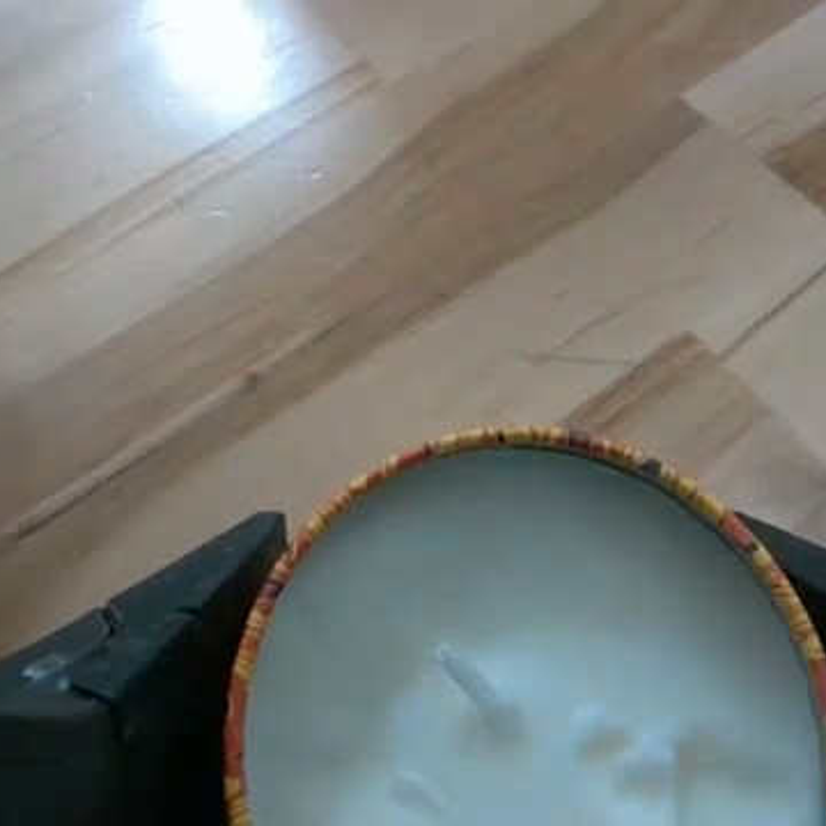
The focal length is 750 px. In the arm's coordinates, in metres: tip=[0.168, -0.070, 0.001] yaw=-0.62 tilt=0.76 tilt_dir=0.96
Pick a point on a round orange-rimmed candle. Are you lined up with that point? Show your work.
Round orange-rimmed candle: pixel (519, 632)
Where the gripper would land if it went straight down: (495, 548)
Offset right in the image ≈ 0.000 m
Offset up in the image ≈ -0.016 m
Image right, in the arm's axes = (cos(yaw), sin(yaw)) = (cos(-0.62), sin(-0.62)) = (0.814, -0.581)
Image up, in the arm's axes = (-sin(yaw), cos(yaw)) = (0.581, 0.814)
Move = offset right × image right + offset up × image up = 0.000 × (0.814, -0.581) + (-0.016) × (0.581, 0.814) = (-0.009, -0.013) m
Target = tip + move = (0.168, -0.070) + (-0.009, -0.013) = (0.159, -0.083) m
Distance to move = √((-0.009)² + (-0.013)²) = 0.016 m
Lined up (within 0.02 m)? 0.016 < 0.02, so yes
